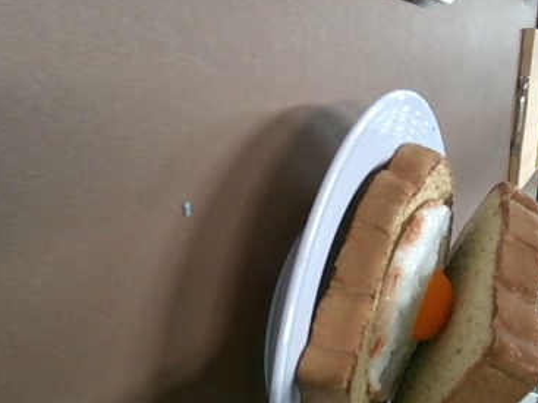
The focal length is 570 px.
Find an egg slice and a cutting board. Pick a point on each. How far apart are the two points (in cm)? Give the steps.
Egg slice: pixel (421, 248), depth ~ 22.7 cm
Cutting board: pixel (535, 85), depth ~ 87.4 cm
Gap across the image ~ 37.8 cm
Depth gap = 87.4 - 22.7 = 64.7 cm
Total distance = sqrt(gap across the image**2 + depth gap**2) = sqrt(37.8**2 + 64.7**2) = 74.9 cm
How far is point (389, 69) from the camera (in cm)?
32.0
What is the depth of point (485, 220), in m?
0.270
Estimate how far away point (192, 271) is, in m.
0.180
